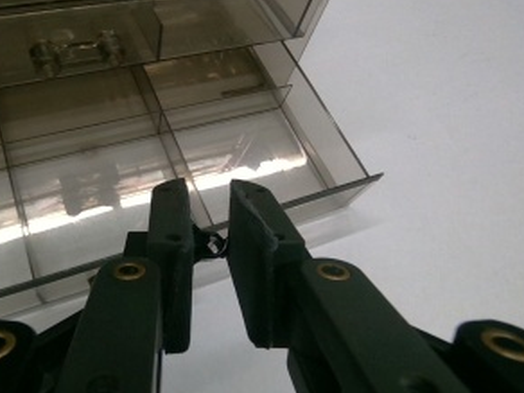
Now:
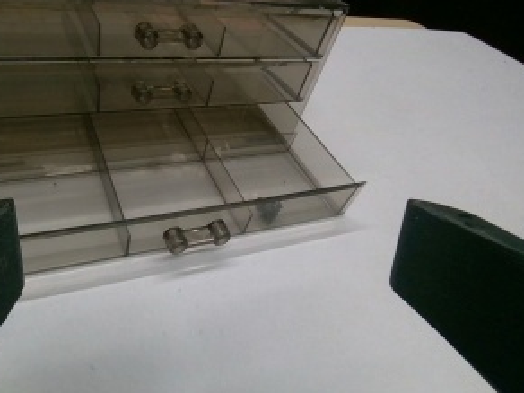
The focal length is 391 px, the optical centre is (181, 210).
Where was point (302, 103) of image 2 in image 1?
[303, 38]
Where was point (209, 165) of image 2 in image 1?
[166, 143]
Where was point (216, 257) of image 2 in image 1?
hidden
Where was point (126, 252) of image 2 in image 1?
[42, 301]
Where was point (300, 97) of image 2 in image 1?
[300, 31]
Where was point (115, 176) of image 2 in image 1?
[33, 172]
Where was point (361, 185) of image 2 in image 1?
[376, 179]
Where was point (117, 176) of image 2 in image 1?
[36, 172]
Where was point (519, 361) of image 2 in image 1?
on the gripper
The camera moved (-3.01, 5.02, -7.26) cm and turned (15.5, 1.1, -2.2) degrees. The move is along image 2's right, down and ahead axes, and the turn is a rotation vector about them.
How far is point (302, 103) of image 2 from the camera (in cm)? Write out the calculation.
Match in image 1: (303, 38)
Lens distortion: small
Without the rotation = (303, 38) rotated by (-15.5, -1.1, 2.2) degrees = (290, 158)
Disparity in y = 158 - 103 = 55 px
Pixels from centre = 158 - 210 = -52 px
Depth = (focal length * move down - pixels from centre * move ahead) / disparity = (391 * 5.02 - (-52) * (-7.26)) / 55 = (1962.82 - 377.52) / 55 = 1585.3 / 55 = 28.8 cm
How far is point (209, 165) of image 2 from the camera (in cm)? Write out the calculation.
Match in image 1: (166, 143)
Lens distortion: small
Without the rotation = (166, 143) rotated by (-15.5, -1.1, 2.2) degrees = (159, 249)
Disparity in y = 249 - 165 = 84 px
Pixels from centre = 249 - 210 = 39 px
Depth = (focal length * move down - pixels from centre * move ahead) / disparity = (391 * 5.02 - 39 * (-7.26)) / 84 = (1962.82 - (-283.14)) / 84 = 2245.96 / 84 = 26.7 cm
